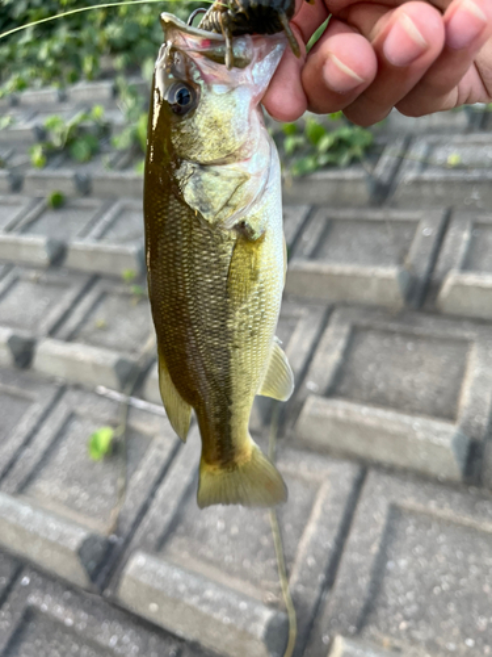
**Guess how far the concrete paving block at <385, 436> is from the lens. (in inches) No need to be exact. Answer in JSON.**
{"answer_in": 56}

